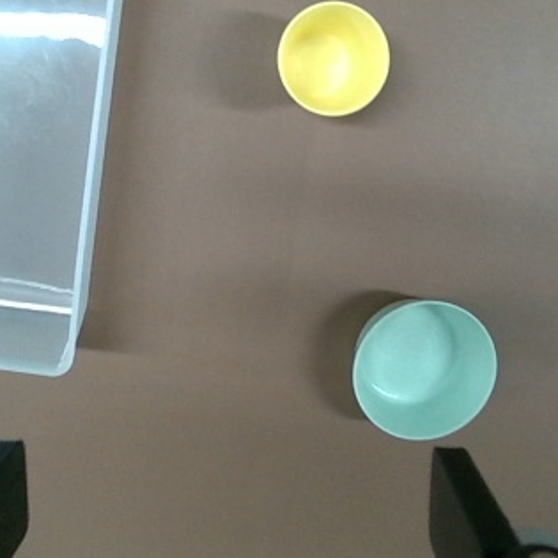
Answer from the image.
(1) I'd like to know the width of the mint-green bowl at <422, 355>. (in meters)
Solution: 0.117m, roughly.
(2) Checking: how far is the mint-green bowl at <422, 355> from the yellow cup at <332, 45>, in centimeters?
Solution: Roughly 27.5cm in a straight line.
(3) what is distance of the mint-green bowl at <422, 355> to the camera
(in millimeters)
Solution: Its depth is about 600mm.
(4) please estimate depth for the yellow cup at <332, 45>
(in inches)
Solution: I'd estimate 21.1in.
